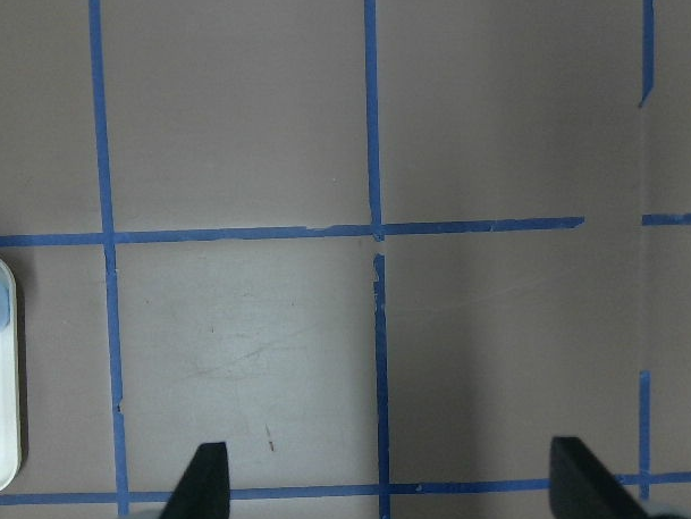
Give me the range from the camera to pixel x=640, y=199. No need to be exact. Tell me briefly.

Relative to the camera, pixel x=640, y=199 sits at a depth of 0.47 metres.

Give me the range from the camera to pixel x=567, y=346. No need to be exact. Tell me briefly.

Relative to the camera, pixel x=567, y=346 sits at a depth of 0.47 metres.

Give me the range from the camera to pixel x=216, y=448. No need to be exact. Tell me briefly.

Relative to the camera, pixel x=216, y=448 sits at a depth of 0.14 metres.

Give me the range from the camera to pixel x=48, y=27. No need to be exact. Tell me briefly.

Relative to the camera, pixel x=48, y=27 sits at a depth of 0.46 metres.

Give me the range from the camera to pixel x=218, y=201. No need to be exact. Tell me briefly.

Relative to the camera, pixel x=218, y=201 sits at a depth of 0.47 metres.

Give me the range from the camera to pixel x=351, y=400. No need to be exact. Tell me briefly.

Relative to the camera, pixel x=351, y=400 sits at a depth of 0.48 metres.

